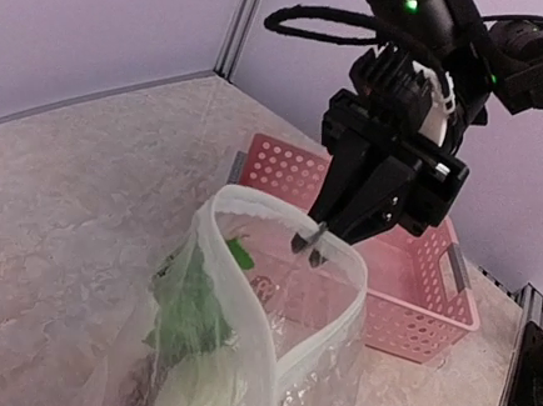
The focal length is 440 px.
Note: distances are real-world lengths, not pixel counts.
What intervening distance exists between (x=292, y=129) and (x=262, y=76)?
17.1 cm

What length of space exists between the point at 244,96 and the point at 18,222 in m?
0.509

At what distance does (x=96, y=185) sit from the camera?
486mm

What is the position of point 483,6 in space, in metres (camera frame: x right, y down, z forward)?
(0.341, -0.314, 0.605)

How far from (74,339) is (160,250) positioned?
0.465 ft

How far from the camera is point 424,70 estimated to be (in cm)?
20.4

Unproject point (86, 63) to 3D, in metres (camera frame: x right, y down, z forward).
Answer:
(-0.279, -0.221, 0.620)

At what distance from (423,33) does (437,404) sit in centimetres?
37.1

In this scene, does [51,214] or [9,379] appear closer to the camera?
[9,379]

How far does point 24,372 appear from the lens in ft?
0.955

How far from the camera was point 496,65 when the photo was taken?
280 mm

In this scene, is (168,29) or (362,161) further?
(168,29)

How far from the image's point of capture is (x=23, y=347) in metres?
0.307

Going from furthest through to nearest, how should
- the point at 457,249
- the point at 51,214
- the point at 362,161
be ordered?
the point at 457,249, the point at 51,214, the point at 362,161

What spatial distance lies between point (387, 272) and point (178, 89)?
461 mm

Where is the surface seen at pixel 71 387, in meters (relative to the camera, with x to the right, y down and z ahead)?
(-0.155, 0.145, 0.301)

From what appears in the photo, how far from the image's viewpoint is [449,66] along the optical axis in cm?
29.6

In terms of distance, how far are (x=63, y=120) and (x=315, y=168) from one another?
13.72 inches

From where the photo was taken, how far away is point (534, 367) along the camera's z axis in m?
0.499

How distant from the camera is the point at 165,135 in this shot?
24.28 inches

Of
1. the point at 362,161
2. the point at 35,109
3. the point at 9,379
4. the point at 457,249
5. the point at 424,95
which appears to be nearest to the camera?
the point at 424,95

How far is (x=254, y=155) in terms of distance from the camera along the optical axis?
0.555 metres

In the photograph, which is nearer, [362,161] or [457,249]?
[362,161]
